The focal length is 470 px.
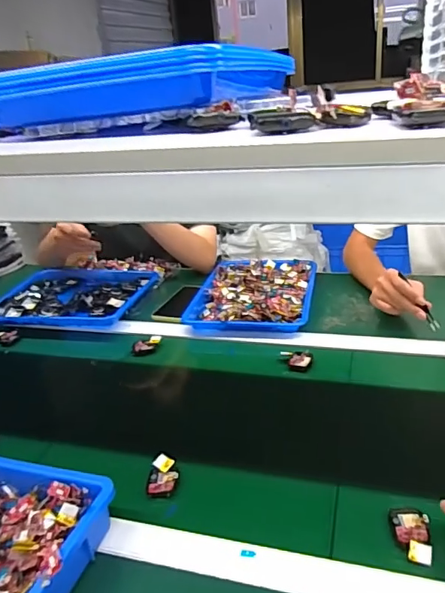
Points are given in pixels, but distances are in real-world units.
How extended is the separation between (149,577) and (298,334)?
1.540 feet

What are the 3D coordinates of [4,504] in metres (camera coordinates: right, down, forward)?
(-0.250, 0.240, 0.559)

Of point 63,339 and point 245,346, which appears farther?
point 63,339

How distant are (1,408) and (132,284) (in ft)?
1.598

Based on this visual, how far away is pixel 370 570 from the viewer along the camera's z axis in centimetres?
45.3

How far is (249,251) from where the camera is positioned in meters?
1.670

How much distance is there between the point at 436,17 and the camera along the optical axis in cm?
47.7

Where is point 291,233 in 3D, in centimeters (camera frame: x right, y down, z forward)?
(24.3, -22.1, 162.6)

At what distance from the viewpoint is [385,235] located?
1.062 metres

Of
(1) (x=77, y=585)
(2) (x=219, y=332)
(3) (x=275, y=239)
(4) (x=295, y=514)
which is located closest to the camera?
(1) (x=77, y=585)

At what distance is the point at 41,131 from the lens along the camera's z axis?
41.8 centimetres

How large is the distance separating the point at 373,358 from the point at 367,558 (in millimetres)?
364

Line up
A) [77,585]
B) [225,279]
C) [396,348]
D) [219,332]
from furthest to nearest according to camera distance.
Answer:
[225,279] → [219,332] → [396,348] → [77,585]

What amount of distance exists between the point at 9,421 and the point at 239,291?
2.251 ft

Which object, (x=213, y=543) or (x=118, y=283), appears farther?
(x=118, y=283)

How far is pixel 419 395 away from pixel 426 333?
0.147 m

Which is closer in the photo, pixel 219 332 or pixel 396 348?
pixel 396 348

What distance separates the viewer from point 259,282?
101.5cm

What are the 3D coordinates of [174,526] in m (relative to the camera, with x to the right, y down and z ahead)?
(-0.055, 0.265, 0.545)

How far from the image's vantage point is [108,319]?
0.931 metres

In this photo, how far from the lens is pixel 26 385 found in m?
1.233

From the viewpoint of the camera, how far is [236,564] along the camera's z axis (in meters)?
0.477

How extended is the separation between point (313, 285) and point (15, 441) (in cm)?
61.4
